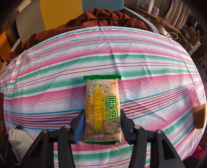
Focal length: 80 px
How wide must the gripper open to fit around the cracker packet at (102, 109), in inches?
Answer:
Approximately 1.9 inches.
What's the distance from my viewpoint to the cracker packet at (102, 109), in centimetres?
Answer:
The camera is 10.3 centimetres from the cracker packet at (102, 109).
